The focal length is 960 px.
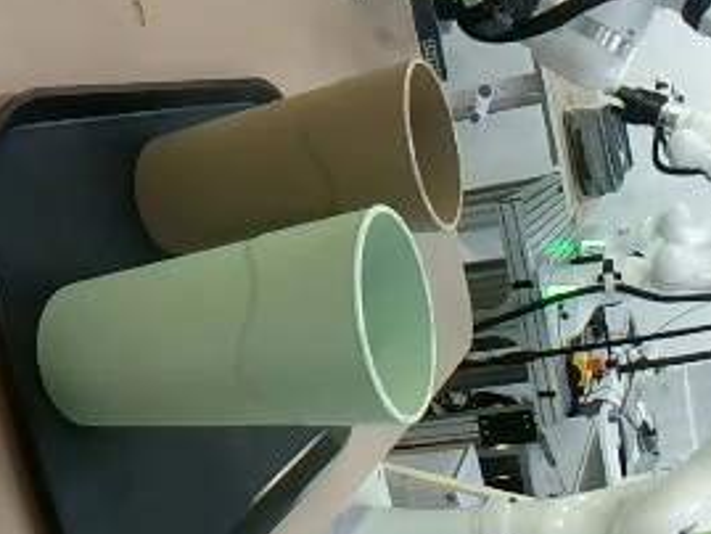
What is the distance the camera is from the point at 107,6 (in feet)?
1.608

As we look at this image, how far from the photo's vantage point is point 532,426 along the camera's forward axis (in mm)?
2563

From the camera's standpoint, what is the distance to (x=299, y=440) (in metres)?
0.635

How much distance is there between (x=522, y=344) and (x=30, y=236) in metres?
1.966

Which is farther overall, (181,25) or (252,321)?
(181,25)

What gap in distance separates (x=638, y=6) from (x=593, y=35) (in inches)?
2.33

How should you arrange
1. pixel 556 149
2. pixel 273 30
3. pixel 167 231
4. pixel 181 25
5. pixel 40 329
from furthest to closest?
pixel 556 149
pixel 273 30
pixel 181 25
pixel 167 231
pixel 40 329

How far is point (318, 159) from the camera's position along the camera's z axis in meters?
0.440

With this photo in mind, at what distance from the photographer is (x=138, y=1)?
0.522 meters

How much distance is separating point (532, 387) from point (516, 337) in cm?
28.3

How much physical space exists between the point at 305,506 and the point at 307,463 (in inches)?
1.15

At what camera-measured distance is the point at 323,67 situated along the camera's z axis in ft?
2.546

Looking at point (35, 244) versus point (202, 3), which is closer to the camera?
point (35, 244)

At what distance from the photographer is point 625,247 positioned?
2539mm

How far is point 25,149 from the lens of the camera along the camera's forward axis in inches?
16.23

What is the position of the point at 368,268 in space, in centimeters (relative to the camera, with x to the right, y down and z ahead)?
(0.5, 0.1, 40.4)

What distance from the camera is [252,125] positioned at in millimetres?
460

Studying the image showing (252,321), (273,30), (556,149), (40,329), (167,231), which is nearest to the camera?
(252,321)

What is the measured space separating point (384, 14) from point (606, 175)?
1.453 metres

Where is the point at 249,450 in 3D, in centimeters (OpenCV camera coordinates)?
(-6.4, 11.0, 56.8)

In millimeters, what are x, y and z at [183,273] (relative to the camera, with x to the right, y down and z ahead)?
(-69, 3, 380)

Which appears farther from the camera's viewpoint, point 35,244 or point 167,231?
point 167,231

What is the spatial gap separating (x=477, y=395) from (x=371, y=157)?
2166 mm
